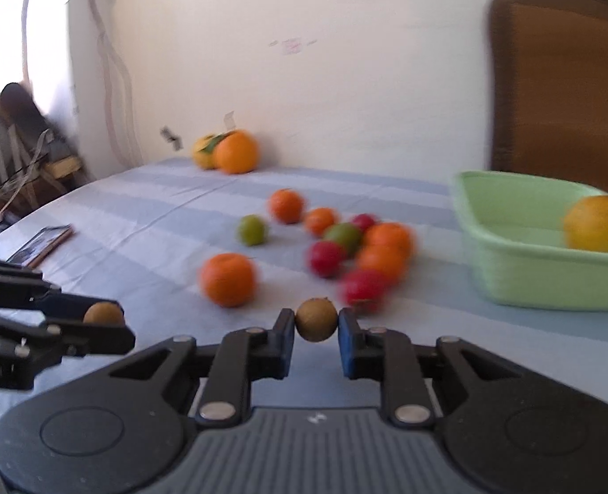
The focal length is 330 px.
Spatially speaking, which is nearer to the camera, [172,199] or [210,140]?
[172,199]

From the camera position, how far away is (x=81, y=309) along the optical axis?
0.161 meters

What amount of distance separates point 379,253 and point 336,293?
41mm

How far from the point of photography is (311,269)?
243mm

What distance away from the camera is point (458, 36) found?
0.357 m

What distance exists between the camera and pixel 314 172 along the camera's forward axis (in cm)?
55.4

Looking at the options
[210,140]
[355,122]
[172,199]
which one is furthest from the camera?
[210,140]

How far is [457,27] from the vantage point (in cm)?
35.1

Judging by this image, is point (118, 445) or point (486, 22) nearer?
point (118, 445)

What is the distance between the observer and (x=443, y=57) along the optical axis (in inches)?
15.16

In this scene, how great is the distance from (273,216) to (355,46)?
0.316 metres

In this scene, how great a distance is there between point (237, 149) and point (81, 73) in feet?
1.879

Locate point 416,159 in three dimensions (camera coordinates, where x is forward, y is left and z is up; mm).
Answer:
(481, -175, 136)

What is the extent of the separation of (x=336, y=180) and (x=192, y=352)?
0.435m

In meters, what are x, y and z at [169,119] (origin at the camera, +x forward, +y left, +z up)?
(0.715, 0.328, 0.307)

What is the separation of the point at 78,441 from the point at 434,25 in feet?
1.731

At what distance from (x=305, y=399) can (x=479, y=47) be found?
471mm

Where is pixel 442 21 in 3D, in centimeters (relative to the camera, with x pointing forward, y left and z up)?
(35.7, -19.3, 31.9)

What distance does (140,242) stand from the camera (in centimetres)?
33.4

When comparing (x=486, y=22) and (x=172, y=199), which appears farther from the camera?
(x=172, y=199)

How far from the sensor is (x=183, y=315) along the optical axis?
220 millimetres

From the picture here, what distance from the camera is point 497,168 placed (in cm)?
40.5

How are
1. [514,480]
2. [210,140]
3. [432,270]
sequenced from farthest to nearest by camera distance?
[210,140], [432,270], [514,480]
